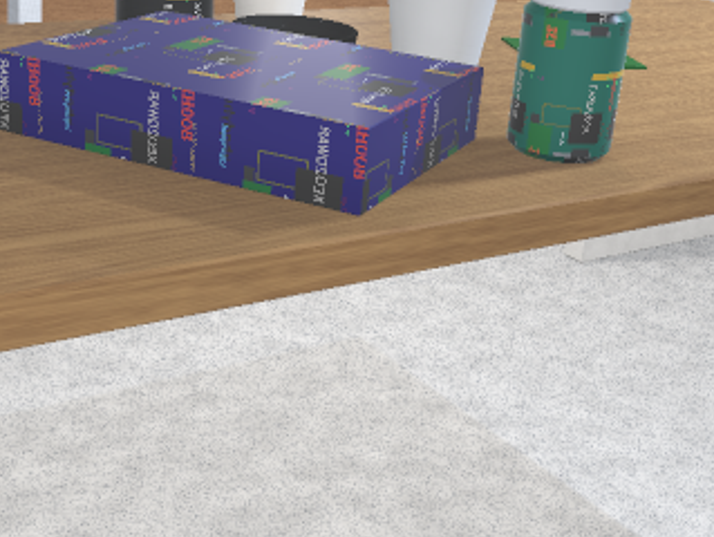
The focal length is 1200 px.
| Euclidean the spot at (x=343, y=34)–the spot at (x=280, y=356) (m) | 1.453 |
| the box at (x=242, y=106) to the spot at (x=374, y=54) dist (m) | 0.174 |
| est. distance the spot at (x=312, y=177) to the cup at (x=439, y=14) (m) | 0.288 |
